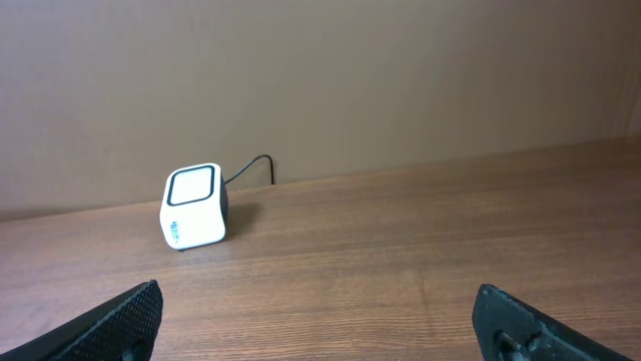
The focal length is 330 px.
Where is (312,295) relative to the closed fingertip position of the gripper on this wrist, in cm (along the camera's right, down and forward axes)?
(-0.5, 9.3, 26.5)

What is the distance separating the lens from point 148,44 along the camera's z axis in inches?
21.63

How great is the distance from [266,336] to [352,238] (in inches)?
6.95

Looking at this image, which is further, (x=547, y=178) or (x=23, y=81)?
(x=23, y=81)

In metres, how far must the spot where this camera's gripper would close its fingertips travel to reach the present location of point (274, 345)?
0.249

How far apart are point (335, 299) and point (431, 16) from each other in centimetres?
45.3

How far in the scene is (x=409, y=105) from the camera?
0.581 metres

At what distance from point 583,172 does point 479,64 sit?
0.236m

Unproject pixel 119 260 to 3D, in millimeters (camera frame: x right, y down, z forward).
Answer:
(-302, 123, 492)

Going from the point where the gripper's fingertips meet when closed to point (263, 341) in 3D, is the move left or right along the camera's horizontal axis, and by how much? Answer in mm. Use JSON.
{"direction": "left", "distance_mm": 52}

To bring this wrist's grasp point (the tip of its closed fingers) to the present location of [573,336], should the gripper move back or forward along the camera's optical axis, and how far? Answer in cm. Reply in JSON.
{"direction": "back", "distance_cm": 3.1}

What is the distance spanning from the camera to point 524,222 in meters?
0.418

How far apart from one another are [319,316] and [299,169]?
0.352m

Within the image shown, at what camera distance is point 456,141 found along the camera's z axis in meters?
0.608

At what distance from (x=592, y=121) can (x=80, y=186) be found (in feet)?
3.306

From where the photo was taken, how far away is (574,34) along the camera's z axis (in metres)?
0.520

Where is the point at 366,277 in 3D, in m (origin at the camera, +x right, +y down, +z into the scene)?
(0.056, 0.112, 0.372)

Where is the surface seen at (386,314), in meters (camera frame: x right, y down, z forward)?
(0.068, 0.133, 0.320)

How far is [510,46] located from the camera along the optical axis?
0.531 meters

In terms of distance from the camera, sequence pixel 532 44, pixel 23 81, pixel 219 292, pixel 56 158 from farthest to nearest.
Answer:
pixel 56 158 > pixel 23 81 > pixel 532 44 > pixel 219 292

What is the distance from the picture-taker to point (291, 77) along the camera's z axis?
566mm

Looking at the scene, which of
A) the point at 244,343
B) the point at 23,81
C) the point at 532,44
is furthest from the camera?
the point at 23,81

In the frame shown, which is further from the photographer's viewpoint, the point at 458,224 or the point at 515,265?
the point at 458,224

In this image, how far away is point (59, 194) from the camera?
2.258ft

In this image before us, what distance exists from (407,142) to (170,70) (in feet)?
1.462

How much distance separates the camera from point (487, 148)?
0.612 m

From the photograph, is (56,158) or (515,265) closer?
(515,265)
